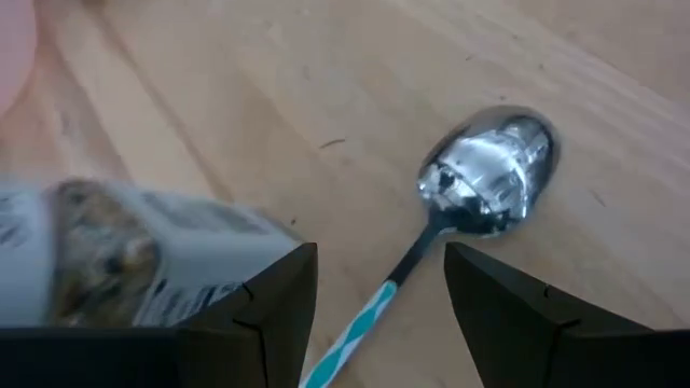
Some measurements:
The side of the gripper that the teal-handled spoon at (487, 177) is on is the right.
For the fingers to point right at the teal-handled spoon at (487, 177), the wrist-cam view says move up.
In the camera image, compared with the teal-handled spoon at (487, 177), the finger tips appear lower.
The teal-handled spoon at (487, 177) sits 11 cm from the camera.
